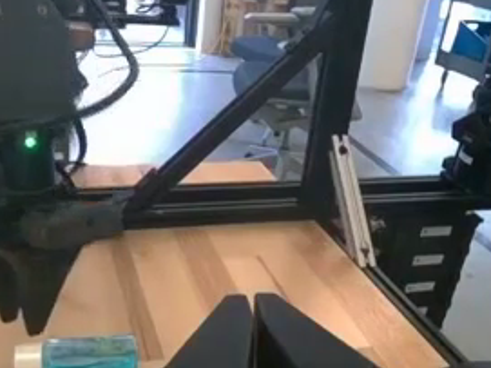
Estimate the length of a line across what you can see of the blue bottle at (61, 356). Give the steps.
Real size ≈ 9.0 cm
Opposite edges: (14, 359), (136, 353)
Size in the image = √((136 − 14)² + (359 − 353)²) = 122 px
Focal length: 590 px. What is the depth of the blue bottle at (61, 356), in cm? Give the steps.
Depth = focal length × real size / size in the image = 590 × 9.0 / 122 = 43.5 cm
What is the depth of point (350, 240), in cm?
63.2
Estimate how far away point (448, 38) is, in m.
4.046
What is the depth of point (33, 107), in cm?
31.2
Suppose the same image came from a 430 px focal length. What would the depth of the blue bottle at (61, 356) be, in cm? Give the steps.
Depth = focal length × real size / size in the image = 430 × 9.0 / 122 = 31.7 cm
